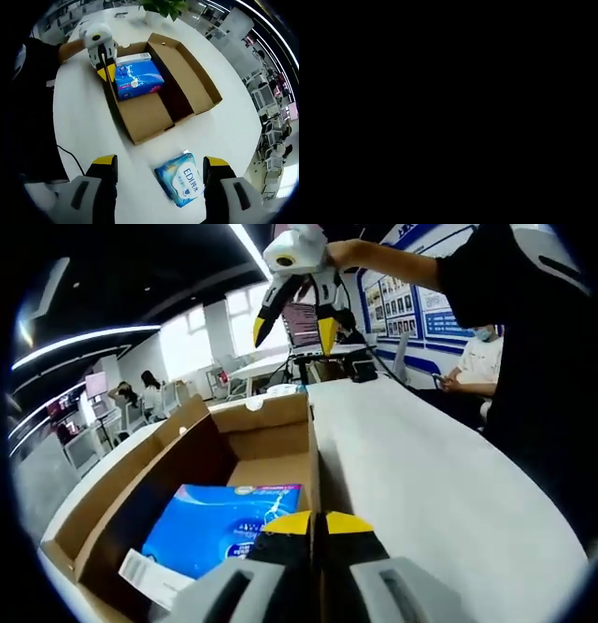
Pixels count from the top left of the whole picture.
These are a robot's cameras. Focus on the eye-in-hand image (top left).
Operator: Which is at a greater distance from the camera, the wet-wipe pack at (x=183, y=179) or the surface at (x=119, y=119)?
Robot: The surface at (x=119, y=119)
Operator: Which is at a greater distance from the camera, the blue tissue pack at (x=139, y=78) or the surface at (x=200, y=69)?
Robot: The surface at (x=200, y=69)
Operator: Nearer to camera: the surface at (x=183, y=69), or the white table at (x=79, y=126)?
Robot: The white table at (x=79, y=126)
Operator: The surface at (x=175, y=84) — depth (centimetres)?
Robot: ~25.6 centimetres
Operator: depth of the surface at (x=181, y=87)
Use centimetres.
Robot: ~24.8 centimetres
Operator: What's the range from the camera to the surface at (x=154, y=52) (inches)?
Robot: ~11.0 inches
